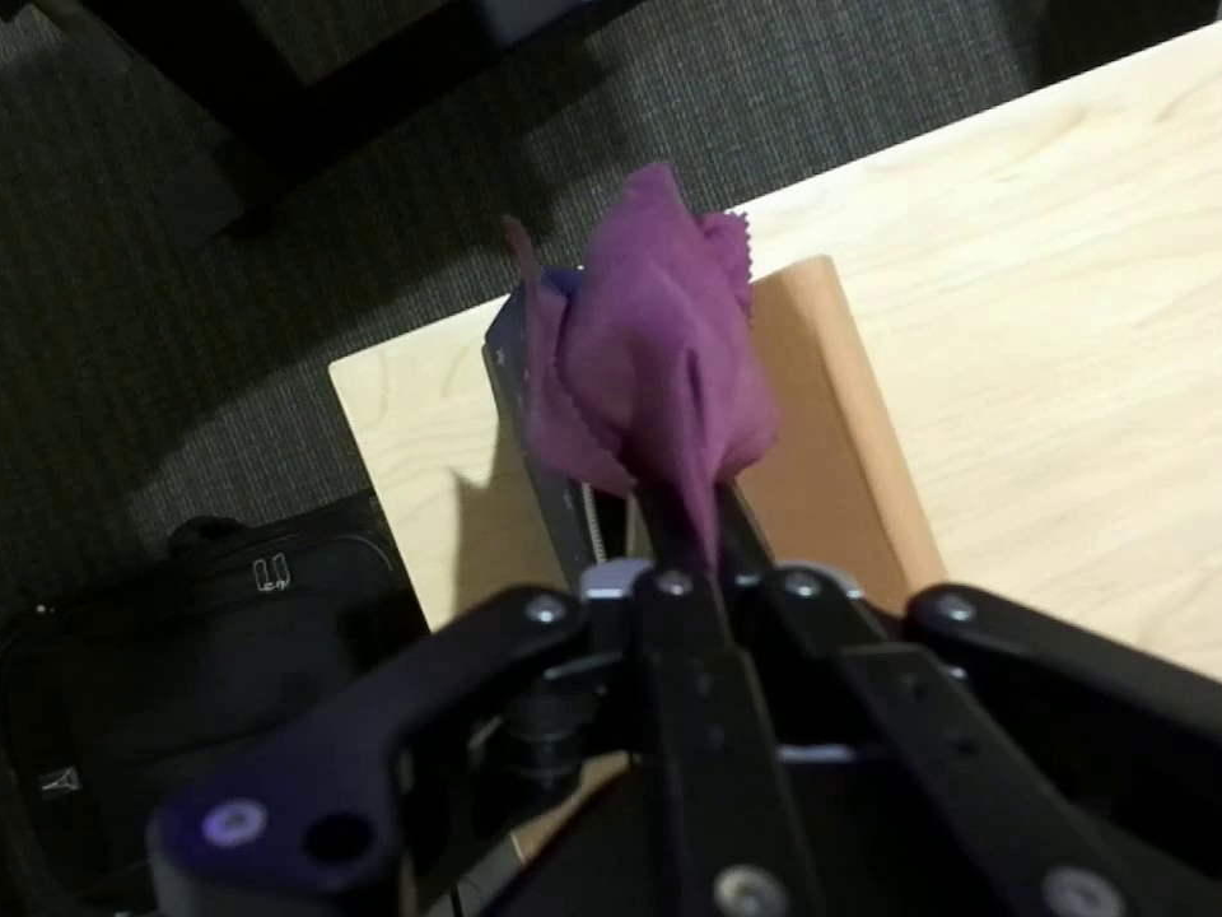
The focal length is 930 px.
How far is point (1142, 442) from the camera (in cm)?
37.9
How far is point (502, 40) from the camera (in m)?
1.055
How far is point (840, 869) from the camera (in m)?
0.082
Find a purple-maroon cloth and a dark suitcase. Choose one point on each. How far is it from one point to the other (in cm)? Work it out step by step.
Purple-maroon cloth: at (648, 386), depth ≈ 15.4 cm
Dark suitcase: at (167, 664), depth ≈ 92.8 cm
Offset across the image ≈ 43.4 cm
Depth offset = 92.8 - 15.4 = 77.4 cm
Total distance = sqrt(offset across the image^2 + depth offset^2) = sqrt(43.4^2 + 77.4^2) = 88.7 cm
